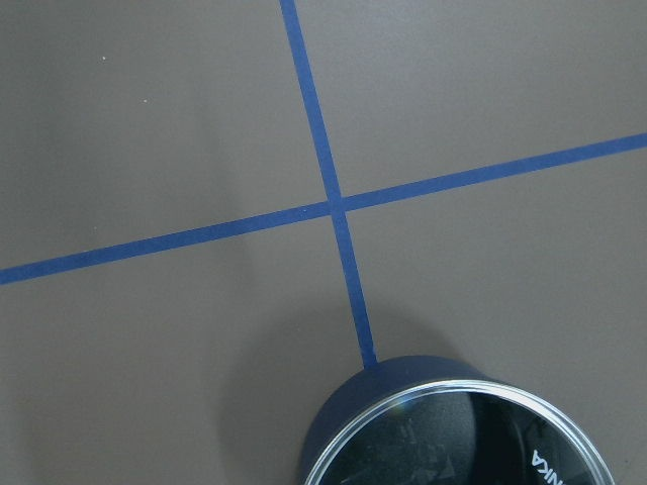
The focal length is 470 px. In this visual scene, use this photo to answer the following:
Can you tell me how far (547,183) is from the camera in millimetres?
339

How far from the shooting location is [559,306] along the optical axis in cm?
33.8

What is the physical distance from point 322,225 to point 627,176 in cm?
22.7

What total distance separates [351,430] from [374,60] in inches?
9.69

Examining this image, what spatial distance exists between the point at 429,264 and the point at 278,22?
0.20 meters

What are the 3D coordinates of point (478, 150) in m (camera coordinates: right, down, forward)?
(0.111, -0.068, 0.336)

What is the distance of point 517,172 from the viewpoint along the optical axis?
338mm

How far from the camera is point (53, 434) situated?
315mm

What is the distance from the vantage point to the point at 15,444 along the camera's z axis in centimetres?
31.3

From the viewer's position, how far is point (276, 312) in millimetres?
326

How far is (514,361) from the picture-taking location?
1.100 feet

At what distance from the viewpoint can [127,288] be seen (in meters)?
0.32

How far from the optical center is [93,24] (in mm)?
322

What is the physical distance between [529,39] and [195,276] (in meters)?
0.29

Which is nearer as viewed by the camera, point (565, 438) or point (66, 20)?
point (565, 438)

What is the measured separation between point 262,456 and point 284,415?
31mm

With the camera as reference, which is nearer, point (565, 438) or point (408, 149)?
point (565, 438)

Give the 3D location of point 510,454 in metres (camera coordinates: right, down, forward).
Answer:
(0.127, 0.143, 0.318)

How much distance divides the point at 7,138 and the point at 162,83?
11.1 cm

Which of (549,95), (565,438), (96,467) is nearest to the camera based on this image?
(565,438)

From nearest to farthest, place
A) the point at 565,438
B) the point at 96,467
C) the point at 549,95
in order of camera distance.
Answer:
the point at 565,438
the point at 96,467
the point at 549,95

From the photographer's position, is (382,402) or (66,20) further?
(66,20)

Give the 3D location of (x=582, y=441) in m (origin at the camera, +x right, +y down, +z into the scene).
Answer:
(0.136, 0.103, 0.246)
